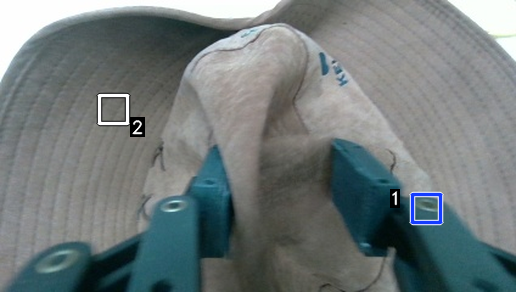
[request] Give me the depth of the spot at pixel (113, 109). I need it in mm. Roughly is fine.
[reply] 186 millimetres
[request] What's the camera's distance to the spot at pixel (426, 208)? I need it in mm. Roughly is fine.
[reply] 67 millimetres
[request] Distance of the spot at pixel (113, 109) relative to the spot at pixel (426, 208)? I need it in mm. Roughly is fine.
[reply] 192 millimetres
